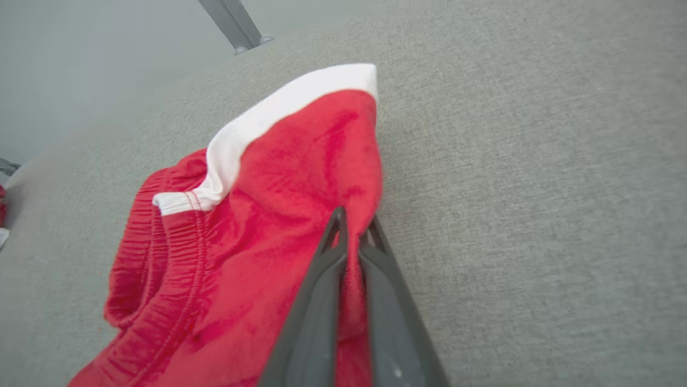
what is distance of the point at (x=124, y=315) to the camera 14.2 centimetres
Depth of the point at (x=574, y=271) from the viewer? 11.1 centimetres
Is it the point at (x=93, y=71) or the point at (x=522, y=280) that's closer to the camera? the point at (x=522, y=280)
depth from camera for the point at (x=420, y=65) 19.4 centimetres
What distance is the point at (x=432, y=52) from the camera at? 19.7 centimetres
